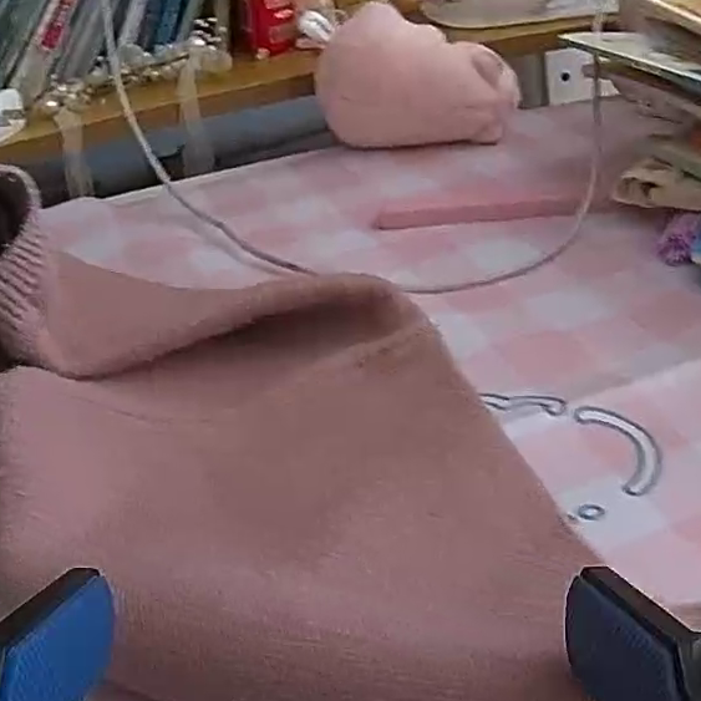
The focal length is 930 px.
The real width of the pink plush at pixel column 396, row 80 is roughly 7.0 centimeters.
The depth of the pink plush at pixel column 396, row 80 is 48.3 centimeters.
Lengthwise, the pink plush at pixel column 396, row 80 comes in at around 10.8 centimeters.
